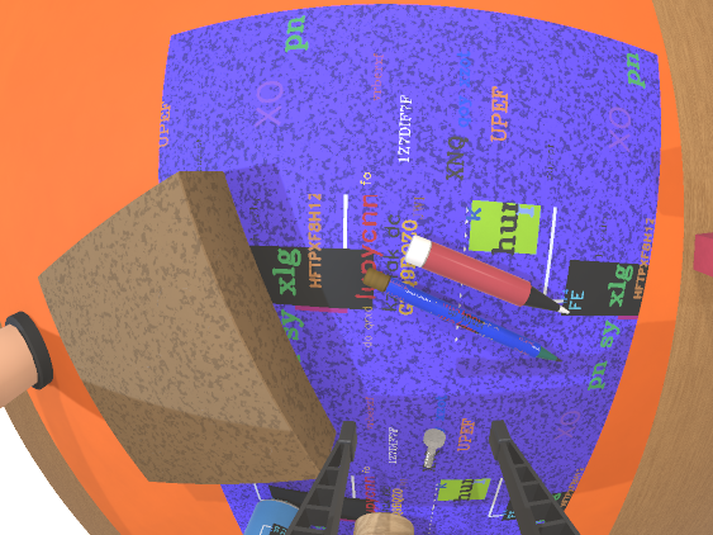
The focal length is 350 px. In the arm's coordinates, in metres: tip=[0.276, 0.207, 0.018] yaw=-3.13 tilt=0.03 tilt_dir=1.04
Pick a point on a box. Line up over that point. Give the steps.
Box: pixel (186, 341)
Going straight down, the gripper lands at: (420, 362)
Gap right in the picture ~ -0.124 m
Gap up in the picture ~ 0.026 m
Picture right, in the arm's axes = (cos(yaw), sin(yaw)) = (cos(-3.13), sin(-3.13)) = (-1.000, -0.012)
Picture up, in the arm's axes = (-sin(yaw), cos(yaw)) = (0.012, -1.000)
Move = gap right * picture right + gap up * picture up = -0.124 * (-1.000, -0.012) + 0.026 * (0.012, -1.000) = (0.124, -0.025) m
Goal = tip + move = (0.276, 0.207) + (0.124, -0.025) = (0.400, 0.182) m
Distance to move = sqrt(0.124**2 + (-0.025)**2) = 0.126 m
Already lined up (within 0.02 m)? 0.126 >= 0.02, so no
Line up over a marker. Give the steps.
Marker: pixel (476, 274)
Going straight down, the gripper lands at: (420, 362)
Gap right in the picture ~ 0.027 m
Gap up in the picture ~ 0.059 m
Picture right, in the arm's axes = (cos(yaw), sin(yaw)) = (cos(-3.13), sin(-3.13)) = (-1.000, -0.012)
Picture up, in the arm's axes = (-sin(yaw), cos(yaw)) = (0.012, -1.000)
Move = gap right * picture right + gap up * picture up = 0.027 * (-1.000, -0.012) + 0.059 * (0.012, -1.000) = (-0.026, -0.059) m
Goal = tip + move = (0.276, 0.207) + (-0.026, -0.059) = (0.250, 0.148) m
Distance to move = sqrt((-0.026)**2 + (-0.059)**2) = 0.064 m
Already lined up (within 0.02 m)? 0.064 >= 0.02, so no
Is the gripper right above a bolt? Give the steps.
Bolt: pixel (433, 441)
Going straight down, the gripper lands at: (420, 362)
Gap right in the picture ~ 0.010 m
Gap up in the picture ~ -0.053 m
Picture right, in the arm's axes = (cos(yaw), sin(yaw)) = (cos(-3.13), sin(-3.13)) = (-1.000, -0.012)
Picture up, in the arm's axes = (-sin(yaw), cos(yaw)) = (0.012, -1.000)
Move = gap right * picture right + gap up * picture up = 0.010 * (-1.000, -0.012) + (-0.053) * (0.012, -1.000) = (-0.011, 0.053) m
Goal = tip + move = (0.276, 0.207) + (-0.011, 0.053) = (0.265, 0.260) m
Distance to move = sqrt((-0.011)**2 + 0.053**2) = 0.054 m
Lined up (within 0.02 m)? 0.054 >= 0.02, so no
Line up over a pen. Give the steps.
Pen: pixel (455, 315)
Going straight down, the gripper lands at: (420, 362)
Gap right in the picture ~ 0.017 m
Gap up in the picture ~ 0.035 m
Picture right, in the arm's axes = (cos(yaw), sin(yaw)) = (cos(-3.13), sin(-3.13)) = (-1.000, -0.012)
Picture up, in the arm's axes = (-sin(yaw), cos(yaw)) = (0.012, -1.000)
Move = gap right * picture right + gap up * picture up = 0.017 * (-1.000, -0.012) + 0.035 * (0.012, -1.000) = (-0.017, -0.035) m
Goal = tip + move = (0.276, 0.207) + (-0.017, -0.035) = (0.259, 0.172) m
Distance to move = sqrt((-0.017)**2 + (-0.035)**2) = 0.039 m
Already lined up (within 0.02 m)? 0.039 >= 0.02, so no
